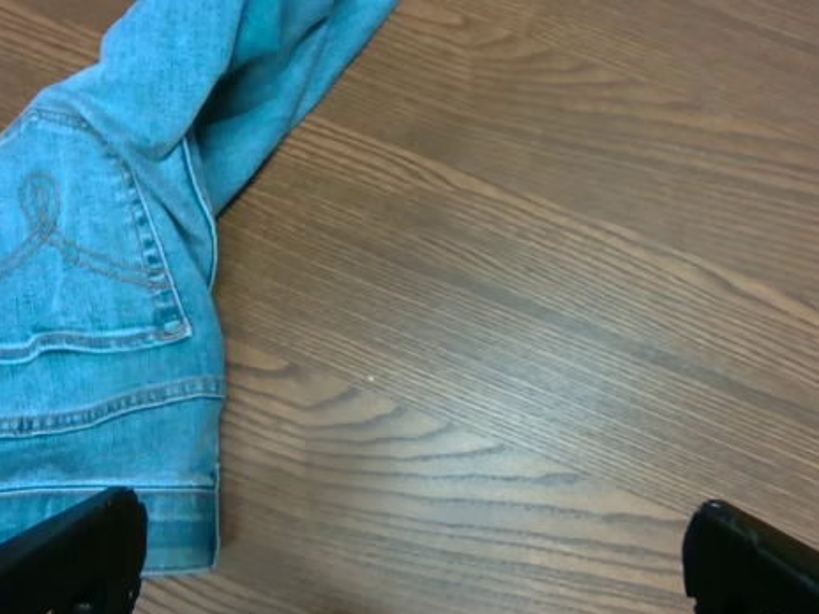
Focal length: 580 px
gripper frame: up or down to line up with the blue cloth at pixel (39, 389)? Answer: Down.
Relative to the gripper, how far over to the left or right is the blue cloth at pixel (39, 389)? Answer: Left: 7.6 inches.
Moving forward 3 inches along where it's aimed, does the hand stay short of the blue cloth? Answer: Yes.
